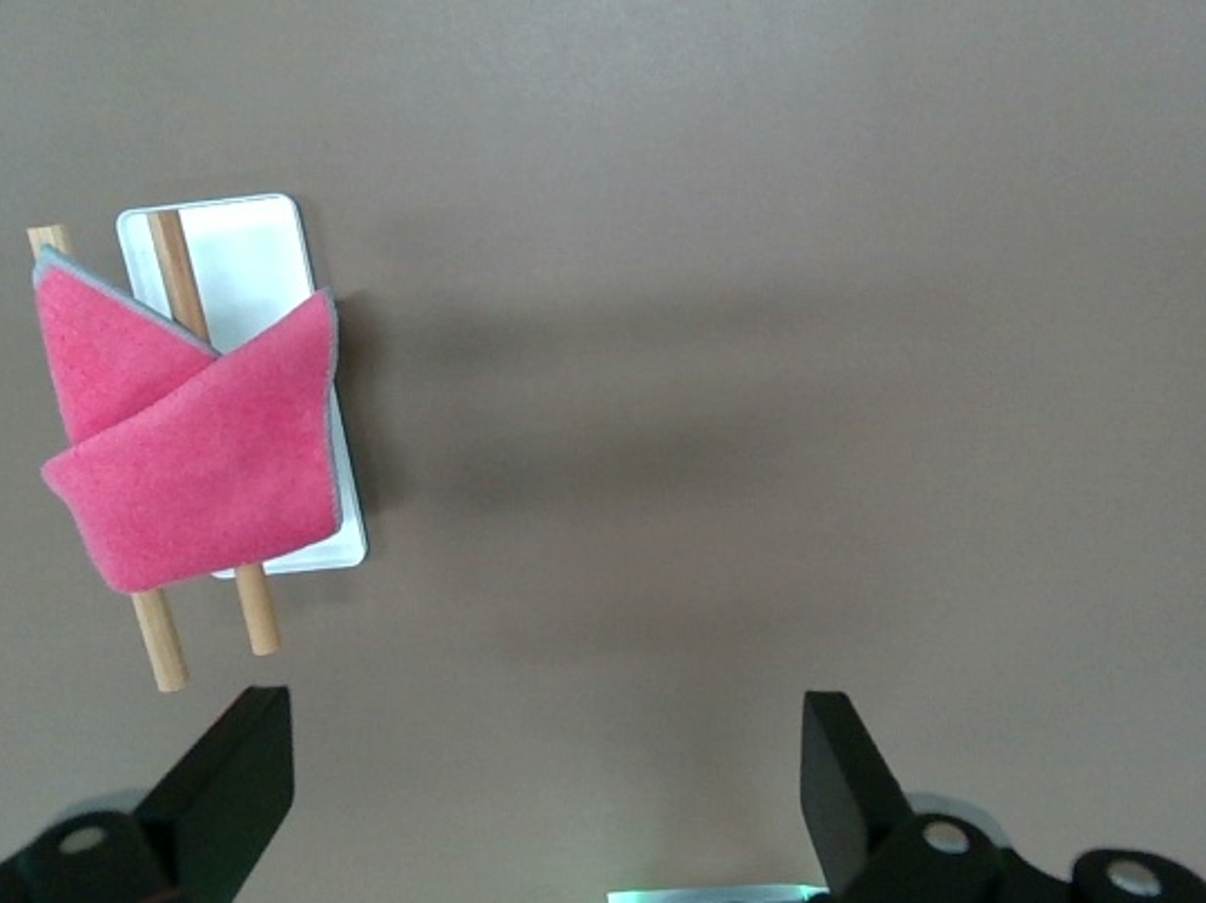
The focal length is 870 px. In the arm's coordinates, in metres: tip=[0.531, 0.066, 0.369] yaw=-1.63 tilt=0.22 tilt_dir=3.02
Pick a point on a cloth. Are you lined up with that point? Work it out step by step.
Cloth: at (190, 438)
Going straight down, the gripper lands at: (598, 295)
Error right in the image ≈ -0.195 m
Error up in the image ≈ -0.040 m
Image right, in the arm's axes = (cos(yaw), sin(yaw)) = (cos(-1.63), sin(-1.63)) = (-0.059, -0.998)
Image up, in the arm's axes = (-sin(yaw), cos(yaw)) = (0.998, -0.059)
Move = error right · image right + error up · image up = -0.195 · (-0.059, -0.998) + (-0.040) · (0.998, -0.059) = (-0.028, 0.197) m
Target = tip + move = (0.531, 0.066) + (-0.028, 0.197) = (0.503, 0.263) m
Length of the move = √((-0.028)² + 0.197²) = 0.199 m
Lined up (within 0.02 m)? 0.199 ≥ 0.02, so no
